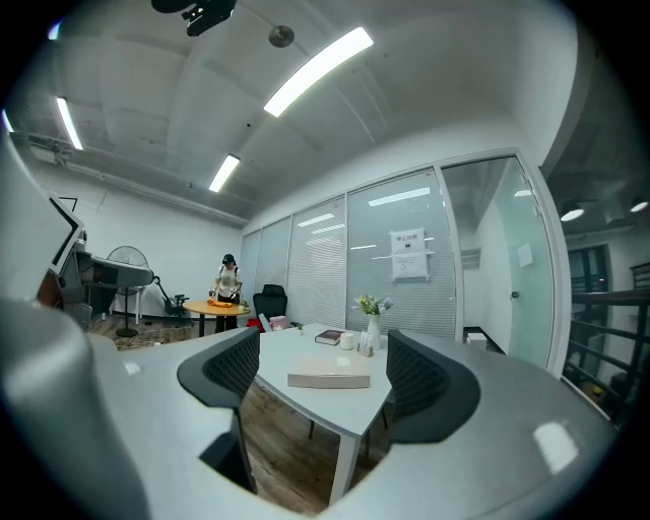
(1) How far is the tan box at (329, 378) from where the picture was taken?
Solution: 0.48 m
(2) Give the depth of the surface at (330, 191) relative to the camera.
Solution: 2.08 m
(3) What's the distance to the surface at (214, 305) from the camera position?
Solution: 1.88 m
